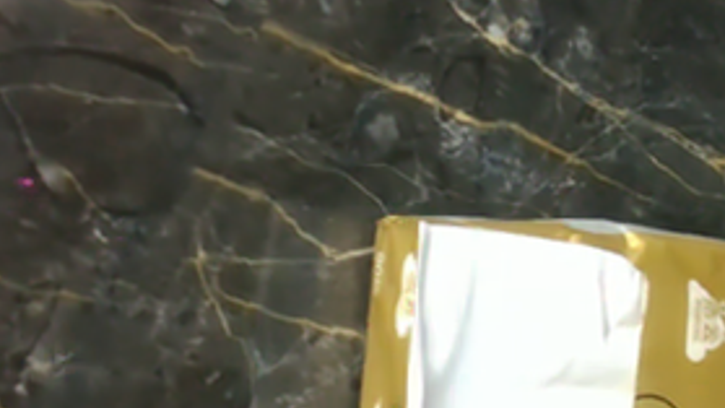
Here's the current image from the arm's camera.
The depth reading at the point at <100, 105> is 0.29 m.
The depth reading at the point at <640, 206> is 0.34 m.
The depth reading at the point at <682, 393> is 0.27 m.
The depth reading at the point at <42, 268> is 0.29 m.
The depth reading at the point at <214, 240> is 0.30 m.
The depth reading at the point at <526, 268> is 0.26 m.
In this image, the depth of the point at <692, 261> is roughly 0.28 m.
